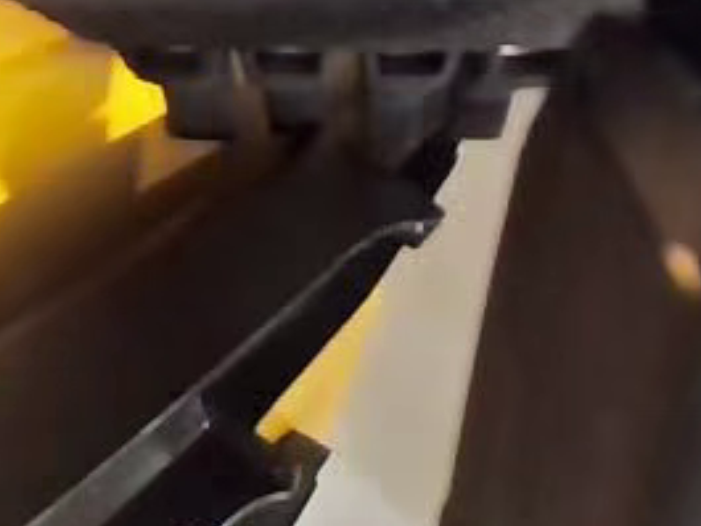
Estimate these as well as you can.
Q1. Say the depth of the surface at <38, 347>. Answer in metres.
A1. 0.107 metres

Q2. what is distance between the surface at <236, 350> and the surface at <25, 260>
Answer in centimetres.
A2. 3.8 centimetres

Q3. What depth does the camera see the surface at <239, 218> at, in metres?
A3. 0.123 metres

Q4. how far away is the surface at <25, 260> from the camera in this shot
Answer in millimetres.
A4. 121 millimetres

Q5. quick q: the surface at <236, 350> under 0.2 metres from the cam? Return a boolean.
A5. True

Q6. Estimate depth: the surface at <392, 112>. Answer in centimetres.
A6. 11.8 centimetres

